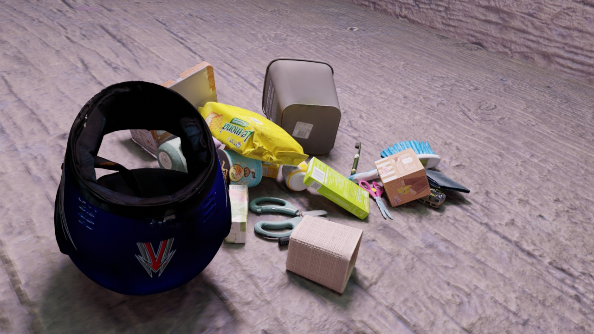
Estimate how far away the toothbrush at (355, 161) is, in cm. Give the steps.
Opposite edges: (358, 142), (353, 174)
Actual size across the view ≈ 8.8 cm
Size in the image = √((358 - 353)² + (174 - 142)²) = 32 px
Focal length ≈ 430 px
Depth = focal length × actual size / size in the image = 430 × 8.8 / 32 = 118.3 cm
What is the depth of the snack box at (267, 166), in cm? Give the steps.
Opposite edges: (223, 148), (279, 168)
Actual size across the view ≈ 14.3 cm
Size in the image = √((279 - 223)² + (168 - 148)²) = 59 px
Depth = focal length × actual size / size in the image = 430 × 14.3 / 59 = 104.2 cm
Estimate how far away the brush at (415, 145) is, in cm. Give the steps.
Opposite edges: (347, 177), (440, 158)
Actual size across the view ≈ 24.7 cm
Size in the image = √((440 - 347)² + (177 - 158)²) = 95 px
Depth = focal length × actual size / size in the image = 430 × 24.7 / 95 = 111.8 cm
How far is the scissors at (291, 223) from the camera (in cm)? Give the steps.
Opposite edges: (251, 210), (325, 211)
Actual size across the view ≈ 15.1 cm
Size in the image = √((325 - 251)² + (211 - 210)²) = 74 px
Depth = focal length × actual size / size in the image = 430 × 15.1 / 74 = 87.7 cm
